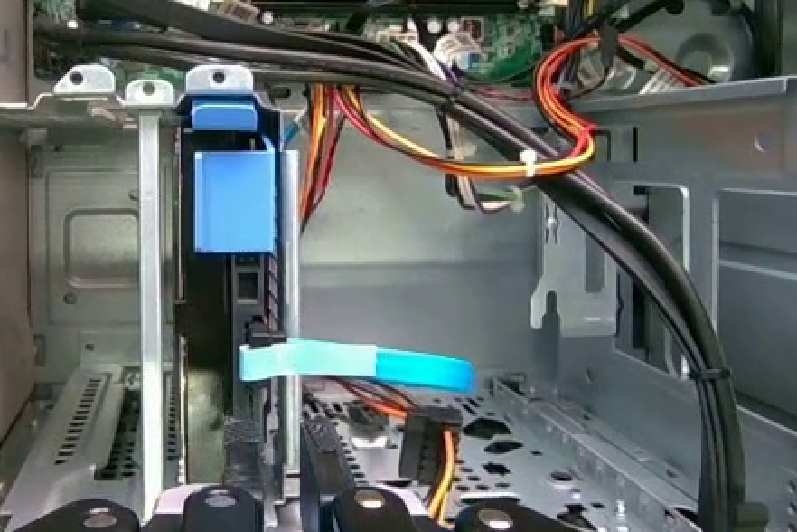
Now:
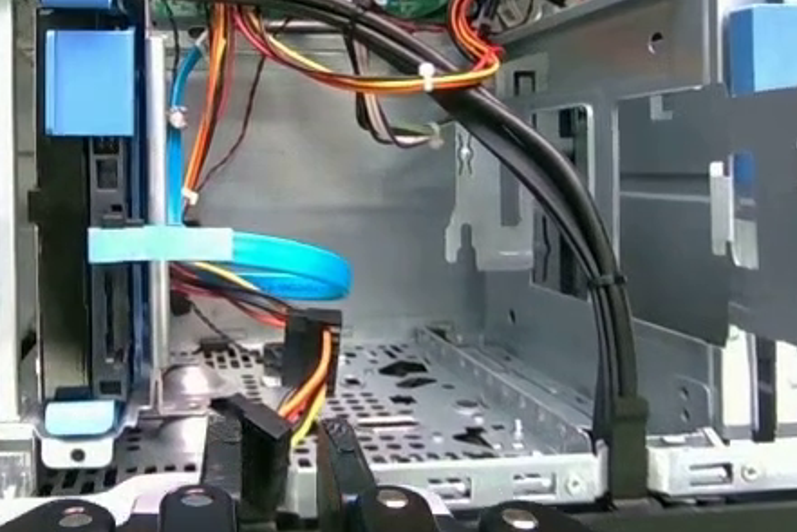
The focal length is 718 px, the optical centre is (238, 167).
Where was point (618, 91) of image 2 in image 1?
[721, 181]
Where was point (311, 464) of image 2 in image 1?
out of view
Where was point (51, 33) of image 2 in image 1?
[199, 155]
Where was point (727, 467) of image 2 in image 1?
out of view
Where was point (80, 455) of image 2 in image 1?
out of view
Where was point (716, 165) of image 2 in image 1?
out of view
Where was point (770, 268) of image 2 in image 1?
out of view
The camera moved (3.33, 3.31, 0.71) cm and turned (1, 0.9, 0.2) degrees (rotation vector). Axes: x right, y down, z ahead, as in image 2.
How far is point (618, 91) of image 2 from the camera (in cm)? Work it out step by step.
Match in image 1: (721, 181)
Lens distortion: small
Without the rotation = (721, 181) rotated by (-1, -0.9, -0.2) degrees = (705, 192)
Shift in y = 192 - 91 = 101 px
Pixels from centre = 192 - 167 = 25 px
Depth = (focal length × move down - pixels from centre × move ahead) / shift = (718 × 3.31 - 25 × 0.71) / 101 = (2376.58 - 17.75) / 101 = 2358.83 / 101 = 23.4 cm
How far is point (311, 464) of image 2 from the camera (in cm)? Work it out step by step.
Match in image 1: out of view, so can't triangulate
Estimated depth ≈ 17.3 cm
